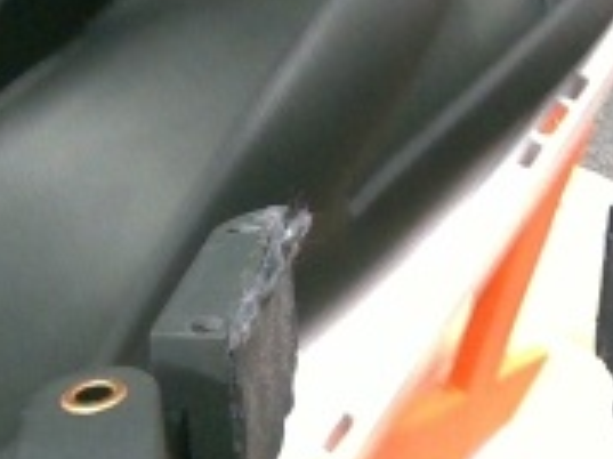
<question>How far is the black sandal at <8, 190> from where the picture was taken?</question>
<answer>0.177 m</answer>
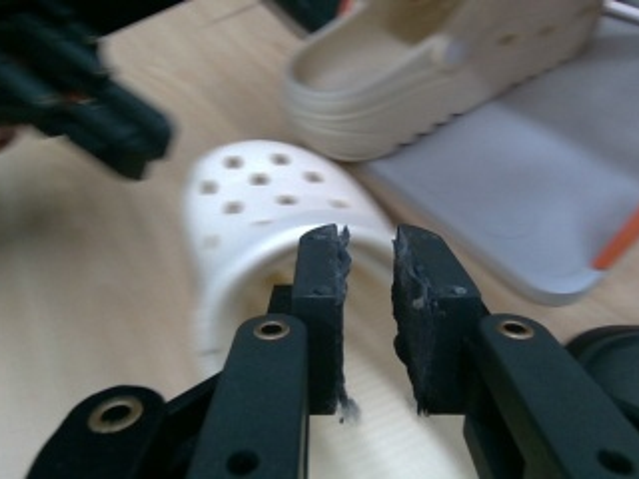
<question>How far is the surface at <290, 432> from where the picture was taken?</question>
<answer>0.052 m</answer>
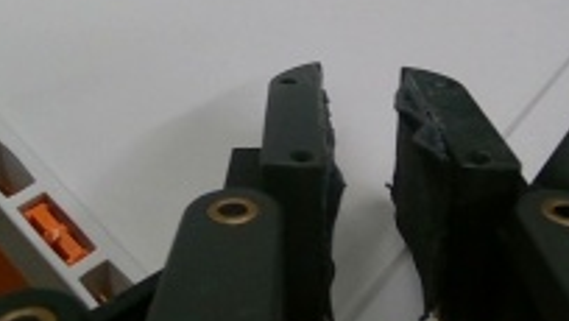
<question>How far is the surface at <266, 46> from where the picture was taken?</question>
<answer>0.119 m</answer>
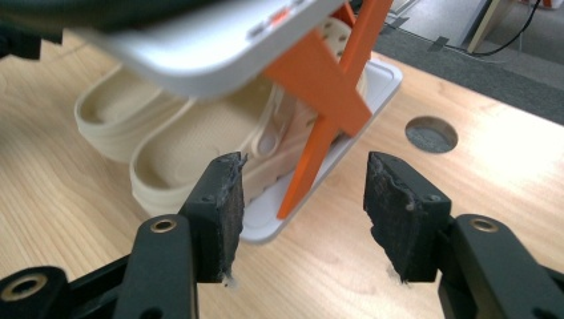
<question>How far is the orange brace at <326, 113> from where the picture was taken?</question>
<answer>0.193 m</answer>
